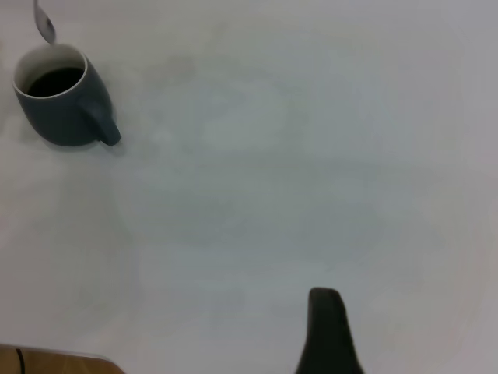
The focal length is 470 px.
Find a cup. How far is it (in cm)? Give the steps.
Position in the image: (58, 105)
Endpoints: (28, 120), (103, 82)
Size in pixels = √((103 − 28)² + (120 − 82)²) = 84 px
Real size ≈ 9.6 cm
Distance = focal length × real size / size in pixels = 470 × 9.6 / 84 = 53.7 cm
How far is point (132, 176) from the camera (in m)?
0.563
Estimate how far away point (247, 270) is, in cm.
50.8
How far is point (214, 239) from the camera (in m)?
0.525
